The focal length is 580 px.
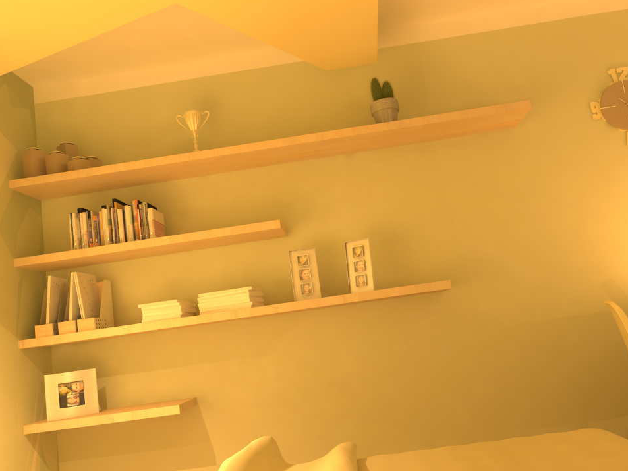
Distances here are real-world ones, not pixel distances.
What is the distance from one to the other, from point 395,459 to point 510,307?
58.4 inches

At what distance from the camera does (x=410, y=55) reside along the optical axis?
10.5 feet

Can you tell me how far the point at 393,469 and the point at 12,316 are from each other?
2.05 m

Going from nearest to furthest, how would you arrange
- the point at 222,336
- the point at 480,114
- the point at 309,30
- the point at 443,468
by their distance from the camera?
the point at 443,468 → the point at 309,30 → the point at 480,114 → the point at 222,336

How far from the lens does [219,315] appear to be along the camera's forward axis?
2.76m

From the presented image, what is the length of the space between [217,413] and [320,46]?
1.90 meters

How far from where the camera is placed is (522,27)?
10.5 ft

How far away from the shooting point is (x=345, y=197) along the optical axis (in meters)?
3.11

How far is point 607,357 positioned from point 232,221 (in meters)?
2.03

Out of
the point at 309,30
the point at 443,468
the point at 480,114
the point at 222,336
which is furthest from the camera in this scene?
the point at 222,336

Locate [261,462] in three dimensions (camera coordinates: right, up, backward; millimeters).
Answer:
(-152, -665, -1705)

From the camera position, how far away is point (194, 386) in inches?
119

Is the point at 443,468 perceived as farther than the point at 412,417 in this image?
No

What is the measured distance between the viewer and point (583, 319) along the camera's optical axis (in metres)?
2.94

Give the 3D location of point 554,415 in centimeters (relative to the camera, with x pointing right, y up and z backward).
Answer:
(119, -89, -288)

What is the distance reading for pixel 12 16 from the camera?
222 cm

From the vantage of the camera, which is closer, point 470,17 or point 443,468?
point 443,468

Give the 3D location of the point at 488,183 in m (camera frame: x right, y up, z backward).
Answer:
(0.92, 0.27, -3.07)

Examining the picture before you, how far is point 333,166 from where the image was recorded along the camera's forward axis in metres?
3.14

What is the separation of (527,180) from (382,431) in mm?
1492

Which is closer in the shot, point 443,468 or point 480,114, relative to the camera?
point 443,468

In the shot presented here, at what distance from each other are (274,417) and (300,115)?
5.27 feet

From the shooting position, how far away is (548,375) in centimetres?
291
